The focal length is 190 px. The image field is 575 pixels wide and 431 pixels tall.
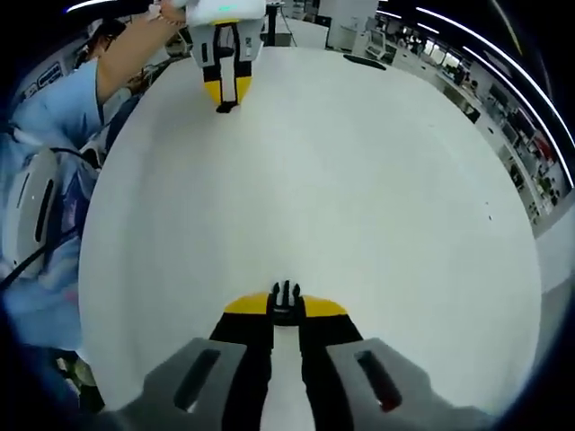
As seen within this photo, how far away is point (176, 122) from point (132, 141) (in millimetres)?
79

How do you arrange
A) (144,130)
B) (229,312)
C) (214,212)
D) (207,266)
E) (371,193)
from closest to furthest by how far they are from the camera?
(229,312) → (207,266) → (214,212) → (371,193) → (144,130)

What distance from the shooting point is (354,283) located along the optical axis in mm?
138

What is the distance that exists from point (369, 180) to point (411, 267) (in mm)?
101

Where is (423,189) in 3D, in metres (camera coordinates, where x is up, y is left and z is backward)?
(0.031, -0.172, -0.194)

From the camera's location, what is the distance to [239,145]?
0.20 m

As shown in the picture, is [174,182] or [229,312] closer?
[229,312]

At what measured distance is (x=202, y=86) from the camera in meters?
0.27

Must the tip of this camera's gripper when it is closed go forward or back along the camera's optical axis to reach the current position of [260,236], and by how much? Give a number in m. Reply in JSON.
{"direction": "forward", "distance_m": 0.023}

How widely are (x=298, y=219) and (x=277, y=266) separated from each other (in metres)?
0.04

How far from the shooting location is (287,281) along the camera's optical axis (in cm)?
13.4

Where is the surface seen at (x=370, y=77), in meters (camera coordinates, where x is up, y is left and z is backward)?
(0.362, -0.220, -0.370)

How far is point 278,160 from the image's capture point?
0.19 metres

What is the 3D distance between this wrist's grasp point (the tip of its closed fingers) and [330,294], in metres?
0.02

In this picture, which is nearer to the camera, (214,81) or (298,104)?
(214,81)

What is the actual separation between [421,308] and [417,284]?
0.082 ft

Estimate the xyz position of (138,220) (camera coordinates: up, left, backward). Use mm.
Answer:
(-7, 147, -145)

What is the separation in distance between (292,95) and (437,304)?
343 mm

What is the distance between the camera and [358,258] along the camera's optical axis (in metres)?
0.15

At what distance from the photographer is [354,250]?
150mm

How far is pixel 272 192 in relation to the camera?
6.72 inches

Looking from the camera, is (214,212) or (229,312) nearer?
(229,312)

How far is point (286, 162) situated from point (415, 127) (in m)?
0.28

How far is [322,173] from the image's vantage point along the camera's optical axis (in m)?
0.19

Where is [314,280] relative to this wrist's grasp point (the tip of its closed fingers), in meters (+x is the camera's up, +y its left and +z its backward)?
(0.004, -0.009, -0.009)

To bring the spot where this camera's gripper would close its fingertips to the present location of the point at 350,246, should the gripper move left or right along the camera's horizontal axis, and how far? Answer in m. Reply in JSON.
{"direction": "right", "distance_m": 0.042}

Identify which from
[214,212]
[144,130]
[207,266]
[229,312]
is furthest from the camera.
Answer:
[144,130]
